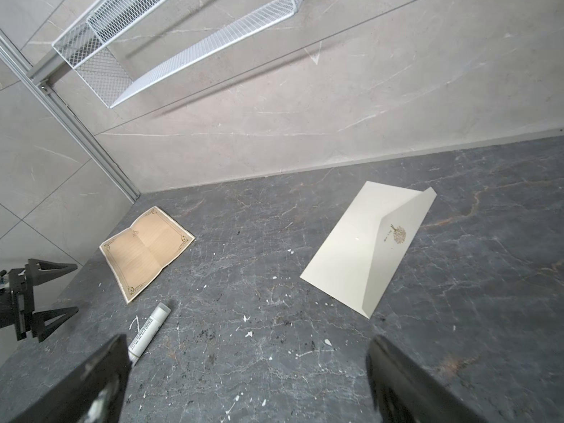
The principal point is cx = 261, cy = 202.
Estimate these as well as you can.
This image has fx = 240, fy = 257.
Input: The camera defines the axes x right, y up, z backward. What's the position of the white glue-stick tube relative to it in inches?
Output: (-6.2, -6.9, -16.8)
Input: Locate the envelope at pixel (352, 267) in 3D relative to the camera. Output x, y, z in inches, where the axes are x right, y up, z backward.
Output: (6.0, -3.3, -14.0)
